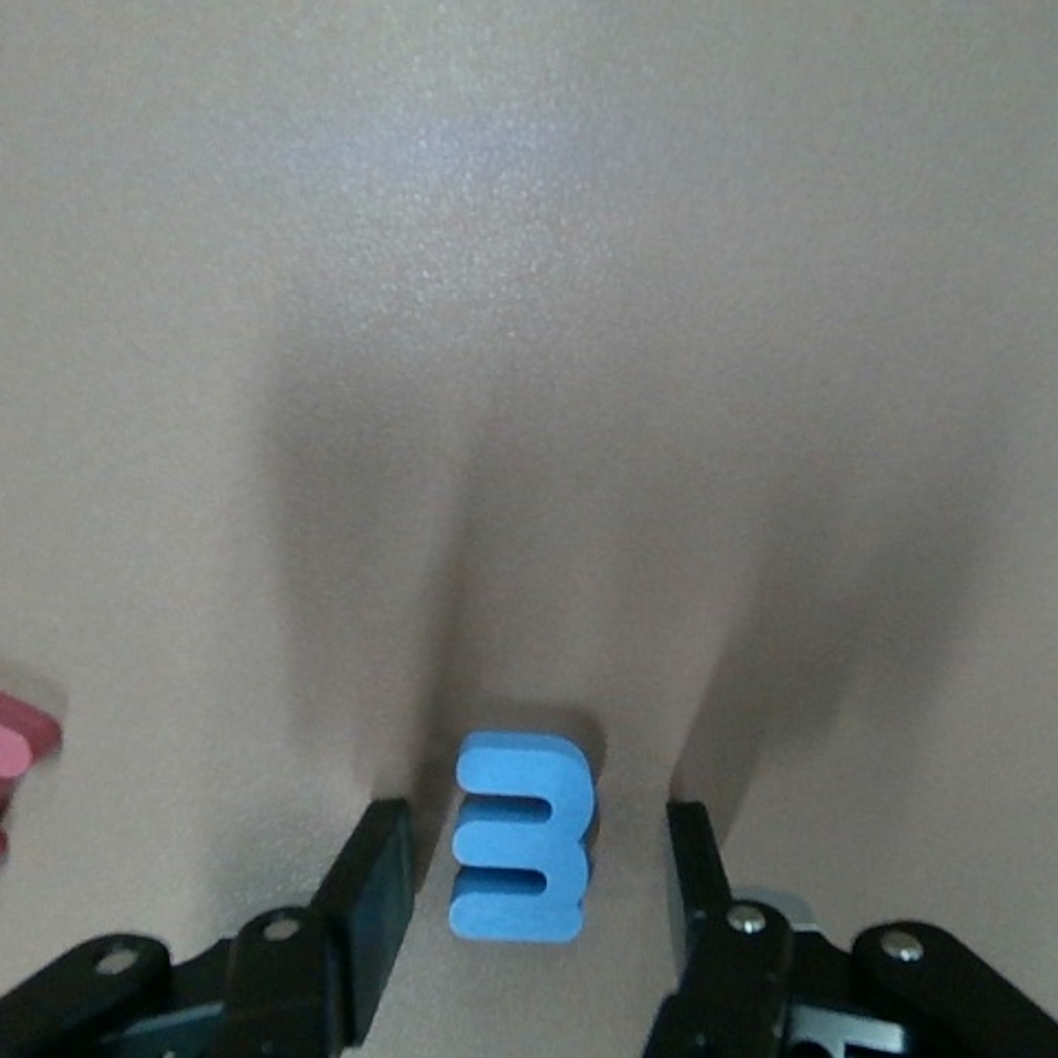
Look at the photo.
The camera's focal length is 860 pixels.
the blue letter at (530, 805) longest dimension (millimetres)	38
the blue letter at (530, 805) span across (millimetres)	23
